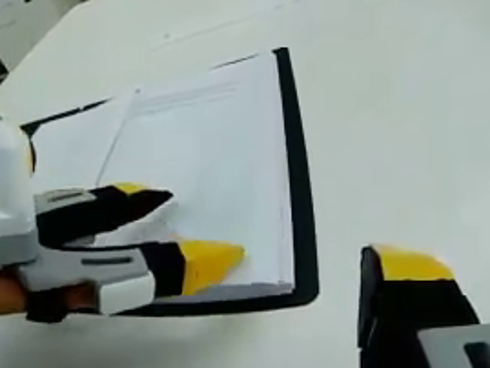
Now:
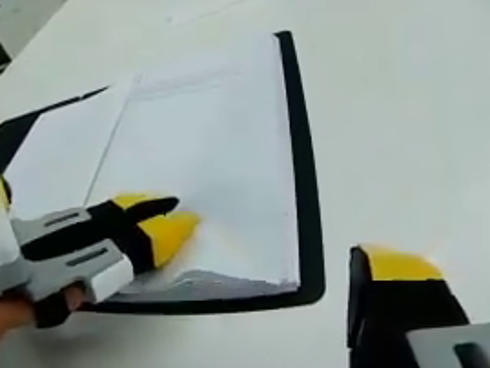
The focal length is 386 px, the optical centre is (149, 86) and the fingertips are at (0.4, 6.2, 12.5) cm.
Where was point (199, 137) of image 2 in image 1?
[198, 148]
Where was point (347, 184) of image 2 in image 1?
[340, 193]
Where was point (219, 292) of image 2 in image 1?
[219, 294]
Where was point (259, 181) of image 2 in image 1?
[256, 189]
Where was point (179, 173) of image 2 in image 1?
[179, 183]
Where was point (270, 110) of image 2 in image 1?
[267, 123]
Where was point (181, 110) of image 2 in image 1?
[180, 122]
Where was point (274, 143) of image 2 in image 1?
[270, 153]
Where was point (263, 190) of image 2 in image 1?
[260, 197]
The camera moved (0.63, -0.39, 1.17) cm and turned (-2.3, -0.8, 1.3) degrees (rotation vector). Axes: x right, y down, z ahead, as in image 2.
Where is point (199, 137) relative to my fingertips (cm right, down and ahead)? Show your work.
Match in image 1: (198, 148)
Lens distortion: small
With the camera's turn undone = (198, 148) rotated by (2.3, 0.8, -1.3) degrees = (204, 131)
Parallax in y = 131 - 137 = -6 px, too small to triangulate
Depth by eye ~ 34.1 cm
Right of the camera = (x - centre x) * depth / focal length = (199 - 149) * 34.1 / 386 = 4.4 cm
Down from the camera = (y - centre y) * depth / focal length = (137 - 86) * 34.1 / 386 = 4.5 cm
Offset = (right, down, depth) - fingertips = (4.4, 4.5, 34.1) - (0.4, 6.2, 12.5) = (4.0, -1.7, 21.6) cm
Between the fingers? no
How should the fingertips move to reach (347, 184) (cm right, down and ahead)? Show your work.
Match in image 1: (340, 193)
Lens distortion: significant, but it mostly cancels in the depth
With the camera's turn undone = (340, 193) rotated by (2.3, 0.8, -1.3) degrees = (347, 173)
Parallax in y = 173 - 184 = -11 px
Pixels from centre = 173 - 86 = 87 px
Depth = (focal length * move down - pixels from centre * move ahead) / parallax = (386 * (-0.39) - 87 * 1.17) / (-11) = (-150.54 - 101.79) / (-11) = -252.33 / (-11) = 22.9 cm
Right of the camera ~ 13.2 cm
Down from the camera ~ 6.7 cm
Offset = (right, down, depth) - fingertips = (13.2, 6.7, 22.9) - (0.4, 6.2, 12.5) = (12.8, 0.5, 10.4) cm
Between the fingers? no
